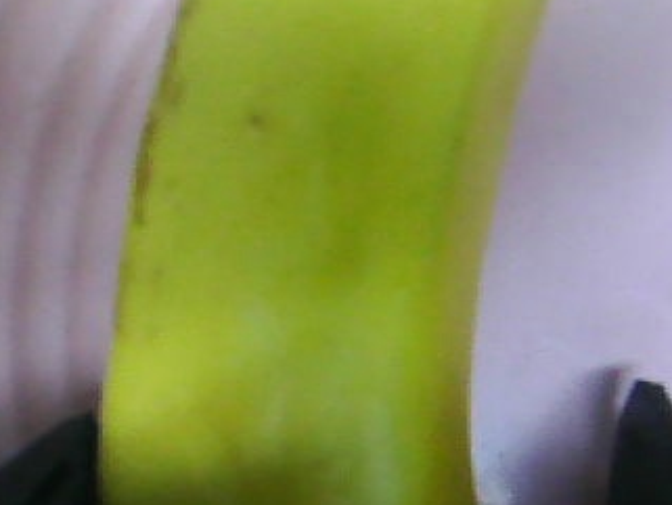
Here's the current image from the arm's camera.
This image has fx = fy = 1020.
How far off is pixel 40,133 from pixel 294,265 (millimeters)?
Roughly 50 mm in a straight line.
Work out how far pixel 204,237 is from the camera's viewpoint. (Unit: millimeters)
About 97 mm.
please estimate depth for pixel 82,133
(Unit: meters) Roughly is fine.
Somewhere near 0.13 m.
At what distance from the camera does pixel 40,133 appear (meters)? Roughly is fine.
Pixel 40,133 sits about 0.13 m away.
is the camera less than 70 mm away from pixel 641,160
No
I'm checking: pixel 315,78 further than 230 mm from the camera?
No
